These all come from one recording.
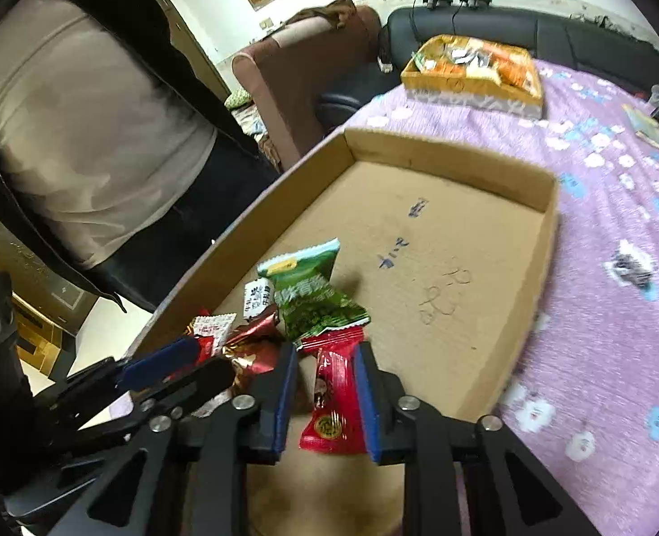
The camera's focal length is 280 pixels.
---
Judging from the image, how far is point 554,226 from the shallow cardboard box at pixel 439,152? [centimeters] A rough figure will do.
about 11 centimeters
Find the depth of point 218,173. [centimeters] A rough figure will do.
about 42 centimeters
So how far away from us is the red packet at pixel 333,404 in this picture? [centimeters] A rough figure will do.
about 12 centimeters
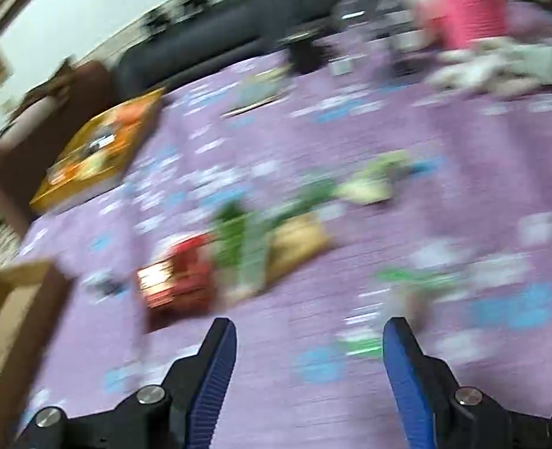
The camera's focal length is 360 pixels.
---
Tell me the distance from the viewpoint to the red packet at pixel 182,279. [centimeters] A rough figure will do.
about 25 centimeters
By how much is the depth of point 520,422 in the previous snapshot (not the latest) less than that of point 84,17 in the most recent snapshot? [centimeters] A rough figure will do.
145 centimeters
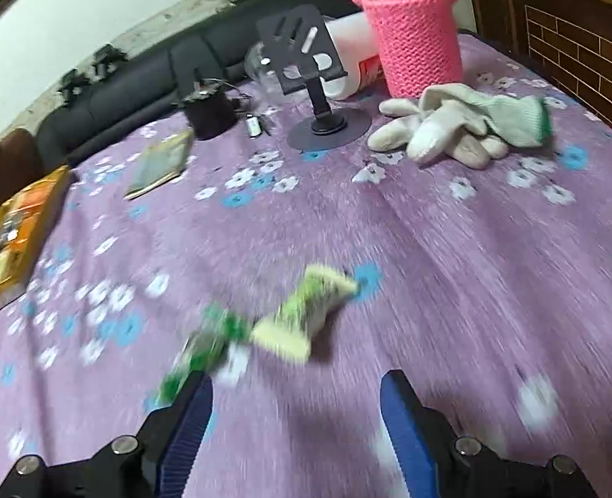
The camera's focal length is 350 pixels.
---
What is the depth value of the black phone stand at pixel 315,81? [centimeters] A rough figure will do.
about 29 centimeters
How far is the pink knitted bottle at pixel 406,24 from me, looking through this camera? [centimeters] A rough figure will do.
about 23 centimeters
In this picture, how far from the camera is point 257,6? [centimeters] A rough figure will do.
about 108 centimeters
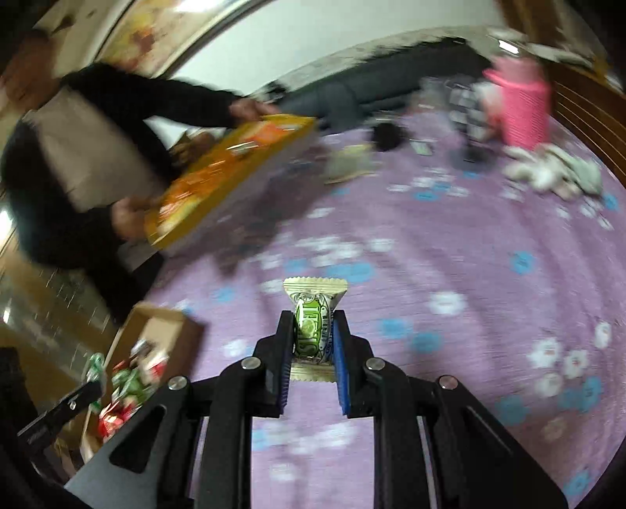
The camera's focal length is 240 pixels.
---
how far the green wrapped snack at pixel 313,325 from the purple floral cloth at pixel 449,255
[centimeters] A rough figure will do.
about 16 centimeters
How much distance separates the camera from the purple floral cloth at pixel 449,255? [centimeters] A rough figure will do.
about 20 centimeters
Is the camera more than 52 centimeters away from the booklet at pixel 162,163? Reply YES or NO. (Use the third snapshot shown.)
NO
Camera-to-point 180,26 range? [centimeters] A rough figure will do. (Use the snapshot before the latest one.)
about 122 centimeters
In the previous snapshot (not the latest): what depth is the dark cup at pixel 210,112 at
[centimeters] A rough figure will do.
about 38 centimeters
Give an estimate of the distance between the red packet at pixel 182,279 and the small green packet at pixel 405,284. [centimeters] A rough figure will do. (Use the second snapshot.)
about 15 centimeters
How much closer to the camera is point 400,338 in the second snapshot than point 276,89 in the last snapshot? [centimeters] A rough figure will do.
114 centimeters
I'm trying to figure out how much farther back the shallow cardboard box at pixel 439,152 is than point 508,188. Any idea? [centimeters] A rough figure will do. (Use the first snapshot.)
about 3 centimeters
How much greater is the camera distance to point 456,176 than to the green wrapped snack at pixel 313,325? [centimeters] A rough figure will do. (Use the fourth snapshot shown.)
about 15 centimeters
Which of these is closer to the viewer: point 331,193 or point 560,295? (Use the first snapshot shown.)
point 560,295
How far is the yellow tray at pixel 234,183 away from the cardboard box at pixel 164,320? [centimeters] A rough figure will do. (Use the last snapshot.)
about 26 centimeters
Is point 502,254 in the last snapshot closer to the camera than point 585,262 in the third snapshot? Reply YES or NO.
NO
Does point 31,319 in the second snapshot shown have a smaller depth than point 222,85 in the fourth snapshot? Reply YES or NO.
YES
